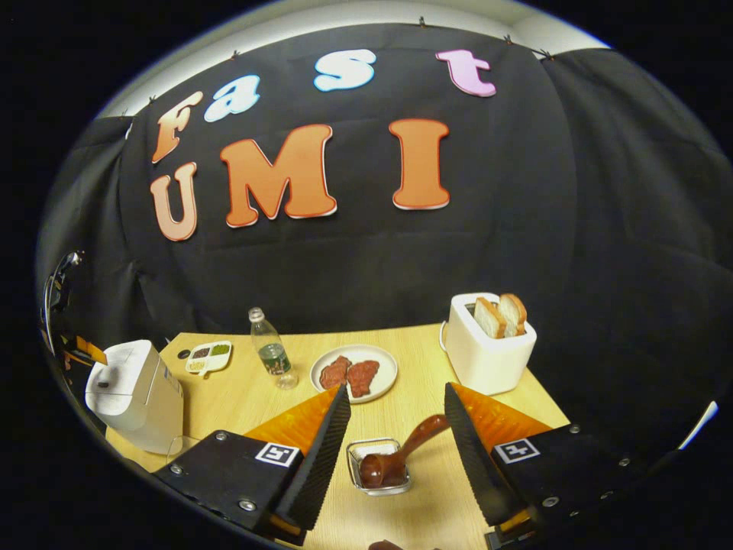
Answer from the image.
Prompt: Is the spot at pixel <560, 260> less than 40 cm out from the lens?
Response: no

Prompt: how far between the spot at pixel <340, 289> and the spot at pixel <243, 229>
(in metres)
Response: Estimated: 0.381 m.

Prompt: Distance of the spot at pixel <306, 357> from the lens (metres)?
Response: Depth: 0.622 m.

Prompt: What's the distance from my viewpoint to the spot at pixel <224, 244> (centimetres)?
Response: It's about 72.0 cm away.

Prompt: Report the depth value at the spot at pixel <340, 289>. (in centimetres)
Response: It's roughly 76.3 cm from the lens.

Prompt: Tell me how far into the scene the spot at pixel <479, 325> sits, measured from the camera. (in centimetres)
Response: The spot at pixel <479, 325> sits about 43.7 cm away.

